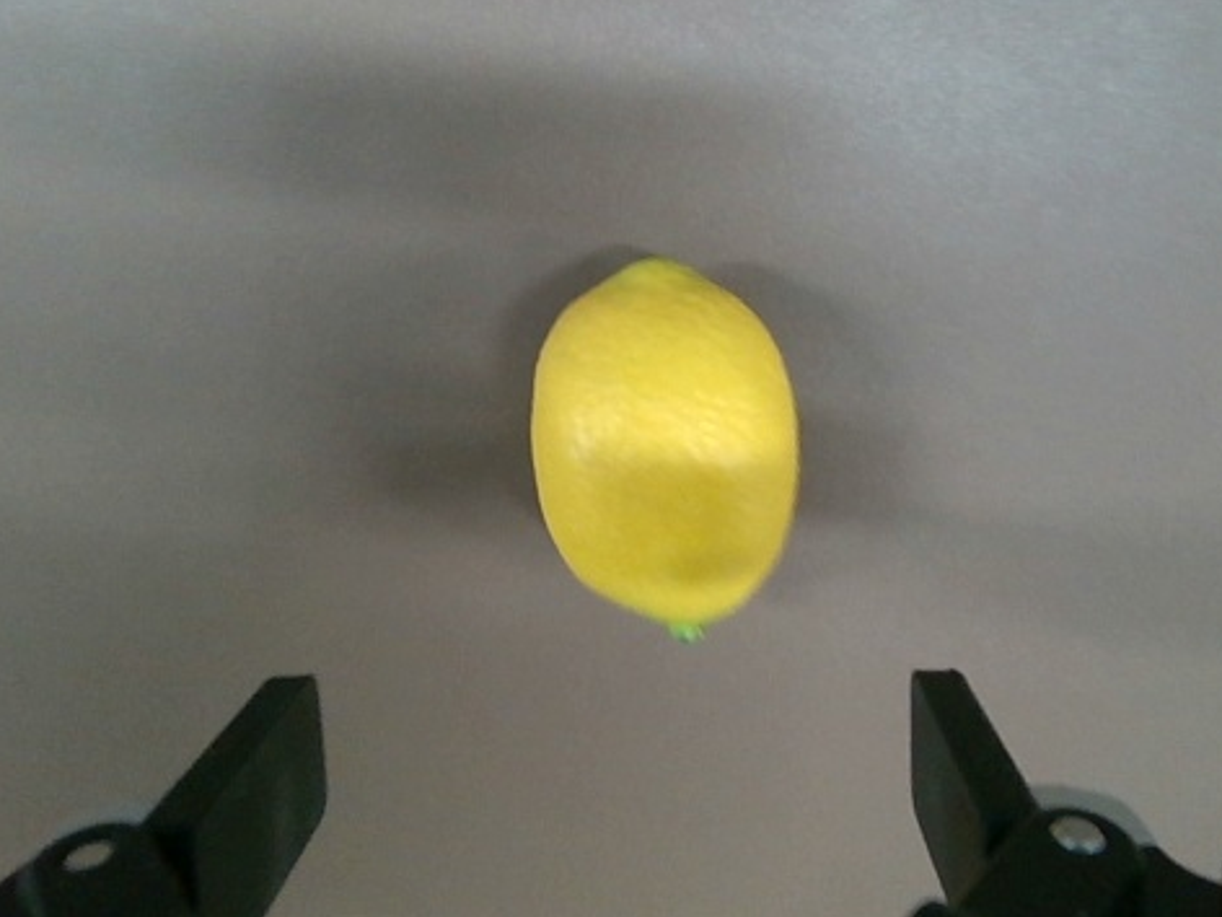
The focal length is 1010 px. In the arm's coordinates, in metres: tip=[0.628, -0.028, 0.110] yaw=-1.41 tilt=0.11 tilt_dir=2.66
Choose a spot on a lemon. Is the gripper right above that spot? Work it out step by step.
Lemon: at (664, 431)
Where the gripper would land: (649, 541)
Offset right in the picture ≈ 0.003 m
Offset up in the picture ≈ 0.025 m
Picture right, in the arm's axes = (cos(yaw), sin(yaw)) = (cos(-1.41), sin(-1.41)) = (0.160, -0.987)
Picture up, in the arm's axes = (-sin(yaw), cos(yaw)) = (0.987, 0.160)
Move = offset right × picture right + offset up × picture up = 0.003 × (0.160, -0.987) + 0.025 × (0.987, 0.160) = (0.025, 0.001) m
New position = tip + move = (0.628, -0.028) + (0.025, 0.001) = (0.653, -0.027) m
Length of the move = √(0.025² + 0.001²) = 0.025 m
Lined up (within 0.02 m)? 0.025 ≥ 0.02, so no
